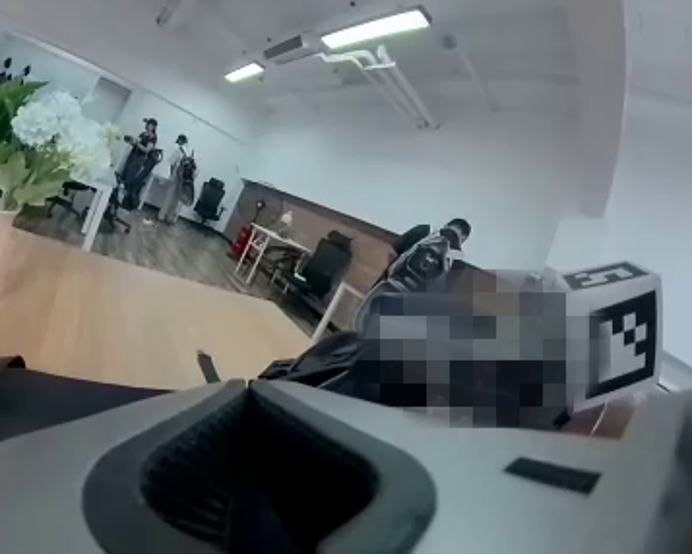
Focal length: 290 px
Input: Which one's further back, the surface at 283,188 or the surface at 473,55?
Output: The surface at 283,188.
Input: How far away does the surface at 301,126 sit from the point where this was shot? Round it.
Output: 466 cm.
Input: Figure out the depth difference between the surface at 185,14 and the closer surface at 138,252
Round it.
Output: 65 cm.
Input: I need to know if the surface at 274,349 is closer than 30 cm to the camera.
Output: No.
Input: Compute the norm of the vector from the surface at 274,349 to the surface at 55,223. Round it.
Output: 279 cm.
Input: distance the surface at 283,188 and the surface at 301,126
Round it.
Output: 119 cm.
Input: Where along the depth axis is the surface at 55,223, counting from the camera? Round it.
Output: 177 cm.
Input: Find the real distance, not the image one, between the surface at 138,252 and the surface at 185,14. Round it.
Output: 412 cm.
